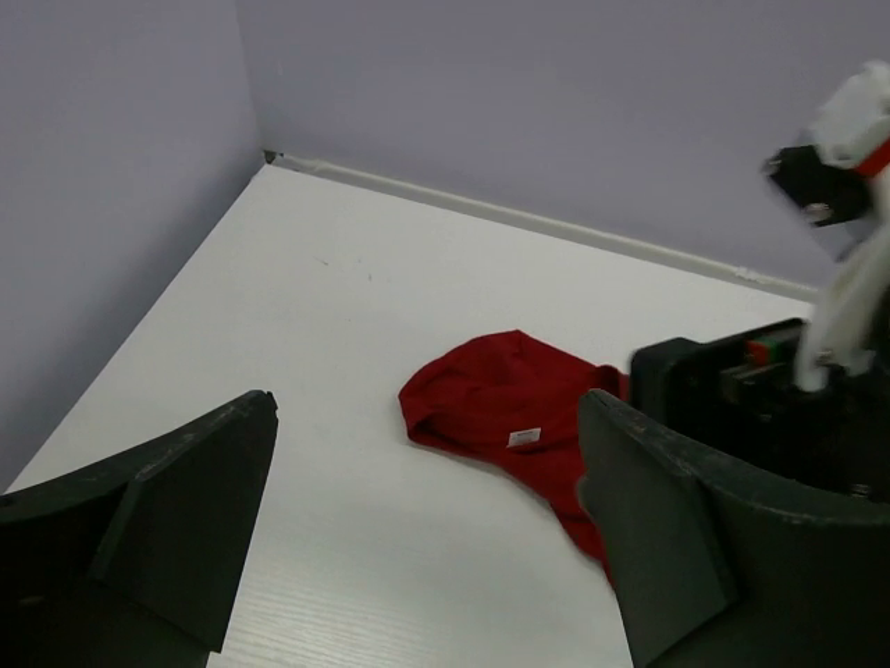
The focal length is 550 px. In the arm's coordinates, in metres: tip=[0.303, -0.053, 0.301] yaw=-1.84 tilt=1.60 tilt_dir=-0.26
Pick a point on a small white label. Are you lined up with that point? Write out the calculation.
Small white label: pixel (523, 437)
Where the gripper would land if lowered straight down: (385, 641)
Offset right in the picture ≈ 0.098 m
Offset up in the picture ≈ 0.142 m
Picture right, in the arm's axes = (cos(yaw), sin(yaw)) = (cos(-1.84), sin(-1.84)) = (-0.266, -0.964)
Picture up, in the arm's axes = (-sin(yaw), cos(yaw)) = (0.964, -0.266)
Move = offset right × picture right + offset up × picture up = 0.098 × (-0.266, -0.964) + 0.142 × (0.964, -0.266) = (0.111, -0.132) m
Goal = tip + move = (0.303, -0.053) + (0.111, -0.132) = (0.414, -0.185) m
Distance to move = √(0.111² + (-0.132)²) = 0.172 m
Lined up (within 0.02 m)? 0.172 ≥ 0.02, so no
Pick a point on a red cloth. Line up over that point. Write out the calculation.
Red cloth: pixel (505, 383)
Where the gripper would land if lowered straight down: (385, 641)
Offset right in the picture ≈ 0.089 m
Offset up in the picture ≈ 0.202 m
Picture right, in the arm's axes = (cos(yaw), sin(yaw)) = (cos(-1.84), sin(-1.84)) = (-0.266, -0.964)
Picture up, in the arm's axes = (-sin(yaw), cos(yaw)) = (0.964, -0.266)
Move = offset right × picture right + offset up × picture up = 0.089 × (-0.266, -0.964) + 0.202 × (0.964, -0.266) = (0.171, -0.140) m
Goal = tip + move = (0.303, -0.053) + (0.171, -0.140) = (0.474, -0.193) m
Distance to move = √(0.171² + (-0.140)²) = 0.221 m
Lined up to begin with (within 0.02 m)? 0.221 ≥ 0.02, so no
